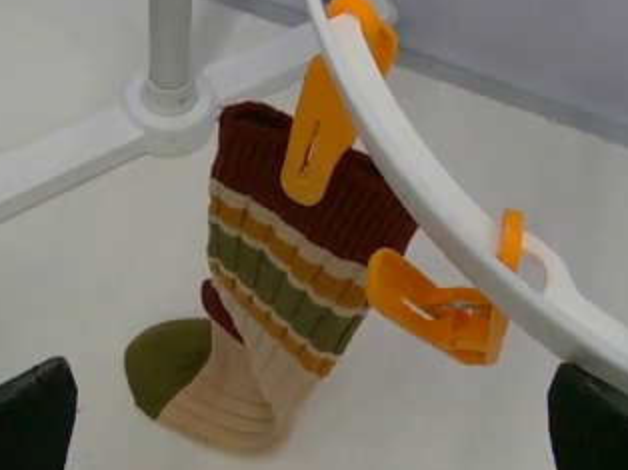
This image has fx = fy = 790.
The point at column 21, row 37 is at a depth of 55 centimetres.
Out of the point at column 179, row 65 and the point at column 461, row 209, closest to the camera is the point at column 461, row 209.
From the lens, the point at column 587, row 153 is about 56 centimetres away.
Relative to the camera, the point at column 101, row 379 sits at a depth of 43 centimetres.
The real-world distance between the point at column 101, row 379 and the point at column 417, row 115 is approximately 28 centimetres.
